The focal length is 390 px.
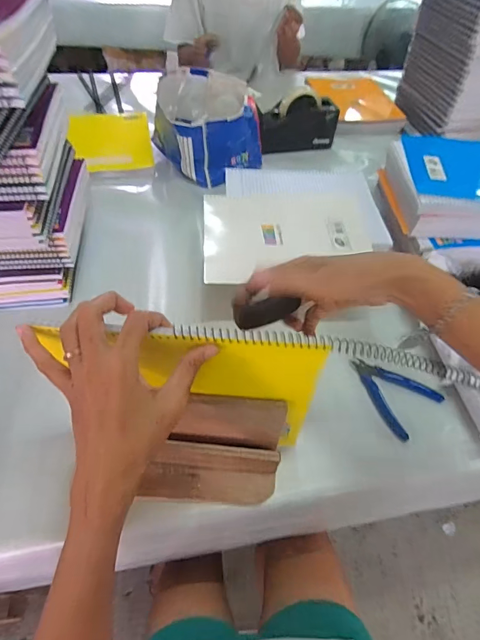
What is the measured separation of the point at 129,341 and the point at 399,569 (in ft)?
3.757

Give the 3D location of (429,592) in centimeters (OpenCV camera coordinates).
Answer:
(50.4, 72.3, 103.0)

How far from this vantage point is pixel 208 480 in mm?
432

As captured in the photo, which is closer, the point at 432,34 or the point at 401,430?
the point at 401,430

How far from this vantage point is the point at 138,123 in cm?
88.1

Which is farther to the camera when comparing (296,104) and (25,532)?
(296,104)

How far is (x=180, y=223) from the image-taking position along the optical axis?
70.1 cm

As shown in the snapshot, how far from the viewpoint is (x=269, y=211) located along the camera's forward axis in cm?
61.4

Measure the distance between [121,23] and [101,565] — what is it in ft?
6.145

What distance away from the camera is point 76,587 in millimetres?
268

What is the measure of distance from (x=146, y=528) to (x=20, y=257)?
15.81 inches

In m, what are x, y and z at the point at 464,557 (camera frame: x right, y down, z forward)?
(0.614, 0.652, 1.063)

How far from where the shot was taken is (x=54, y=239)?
20.53 inches

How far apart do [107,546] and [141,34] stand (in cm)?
187.7

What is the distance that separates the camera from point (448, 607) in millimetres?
1008

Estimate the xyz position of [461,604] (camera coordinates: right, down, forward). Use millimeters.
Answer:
(578, 742, 1011)

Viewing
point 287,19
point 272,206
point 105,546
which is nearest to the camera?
point 105,546

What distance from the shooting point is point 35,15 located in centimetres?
41.6

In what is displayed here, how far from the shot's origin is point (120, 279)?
60.6 centimetres

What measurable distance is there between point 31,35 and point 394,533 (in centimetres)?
131.9

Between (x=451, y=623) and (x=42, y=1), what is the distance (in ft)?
4.834

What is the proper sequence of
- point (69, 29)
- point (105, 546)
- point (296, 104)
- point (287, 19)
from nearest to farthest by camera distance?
1. point (105, 546)
2. point (296, 104)
3. point (287, 19)
4. point (69, 29)

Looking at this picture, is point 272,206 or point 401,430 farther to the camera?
point 272,206
